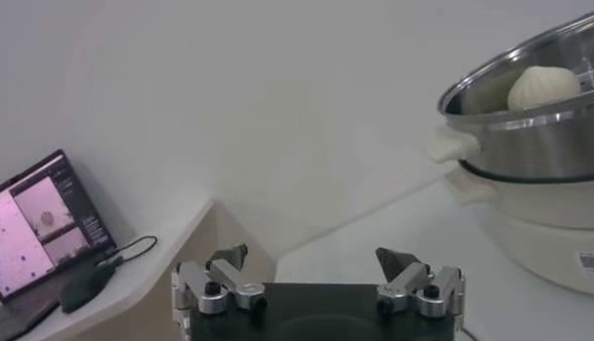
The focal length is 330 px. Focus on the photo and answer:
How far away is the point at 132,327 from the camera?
854mm

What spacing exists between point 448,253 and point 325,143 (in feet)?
1.058

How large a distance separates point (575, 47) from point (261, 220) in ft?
2.045

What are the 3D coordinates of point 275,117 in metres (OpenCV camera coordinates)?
(-0.044, -0.111, 0.697)

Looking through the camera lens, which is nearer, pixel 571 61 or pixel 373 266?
pixel 571 61

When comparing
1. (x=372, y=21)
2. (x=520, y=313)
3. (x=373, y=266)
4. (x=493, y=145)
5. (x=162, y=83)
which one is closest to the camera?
(x=493, y=145)

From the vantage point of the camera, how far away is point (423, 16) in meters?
0.623

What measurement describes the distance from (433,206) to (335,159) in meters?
0.217

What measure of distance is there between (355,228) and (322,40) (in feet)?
1.285

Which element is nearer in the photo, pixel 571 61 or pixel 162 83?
pixel 571 61

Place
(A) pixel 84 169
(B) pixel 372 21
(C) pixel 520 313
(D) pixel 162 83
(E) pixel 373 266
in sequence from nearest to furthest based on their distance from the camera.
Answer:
1. (C) pixel 520 313
2. (E) pixel 373 266
3. (B) pixel 372 21
4. (D) pixel 162 83
5. (A) pixel 84 169

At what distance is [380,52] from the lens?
647mm

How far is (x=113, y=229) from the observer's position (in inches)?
31.47

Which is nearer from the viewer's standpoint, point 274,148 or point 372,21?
point 372,21

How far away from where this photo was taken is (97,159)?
2.469 ft

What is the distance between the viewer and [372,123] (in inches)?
27.05

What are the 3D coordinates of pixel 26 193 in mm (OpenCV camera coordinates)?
(-615, 51, 753)

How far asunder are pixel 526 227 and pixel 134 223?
2.548 ft

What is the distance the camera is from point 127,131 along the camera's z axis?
0.729 m

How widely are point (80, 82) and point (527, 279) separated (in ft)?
2.840

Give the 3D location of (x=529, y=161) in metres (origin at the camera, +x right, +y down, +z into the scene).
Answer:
(0.214, -0.008, 0.299)

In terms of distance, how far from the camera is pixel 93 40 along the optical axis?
67.9cm

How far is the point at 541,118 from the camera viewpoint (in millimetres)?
270
